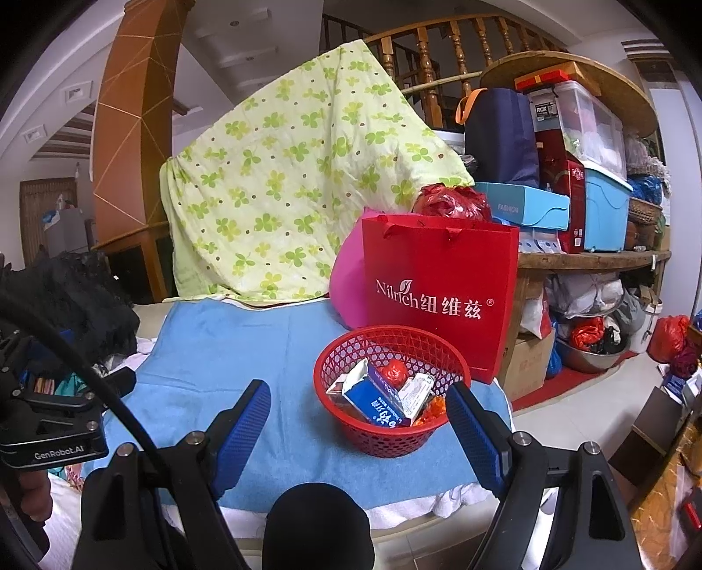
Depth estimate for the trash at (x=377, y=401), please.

0.330 meters

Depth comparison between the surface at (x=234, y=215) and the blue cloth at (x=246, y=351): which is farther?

the surface at (x=234, y=215)

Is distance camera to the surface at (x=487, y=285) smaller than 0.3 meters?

no

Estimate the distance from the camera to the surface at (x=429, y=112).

1.241 meters

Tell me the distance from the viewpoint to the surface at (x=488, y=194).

0.710 meters

